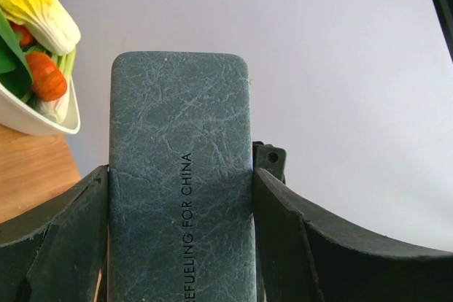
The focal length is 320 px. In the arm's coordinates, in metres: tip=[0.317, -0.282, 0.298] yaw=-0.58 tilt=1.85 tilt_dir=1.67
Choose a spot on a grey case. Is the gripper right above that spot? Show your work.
Grey case: at (182, 252)
Spot straight below the gripper: left of the picture
Offset right in the picture ≈ 0.025 m
Offset up in the picture ≈ -0.024 m
Picture right, in the arm's axes = (cos(yaw), sin(yaw)) = (cos(-0.58), sin(-0.58)) = (0.836, -0.548)
Picture up, in the arm's axes = (-sin(yaw), cos(yaw)) = (0.548, 0.836)
Move = offset right × picture right + offset up × picture up = 0.025 × (0.836, -0.548) + (-0.024) × (0.548, 0.836) = (0.008, -0.034) m
Target = tip + move = (0.317, -0.282) + (0.008, -0.034) = (0.325, -0.316) m
Length of the move = √(0.008² + (-0.034)²) = 0.035 m
Lined up (within 0.02 m)? 0.035 ≥ 0.02, so no
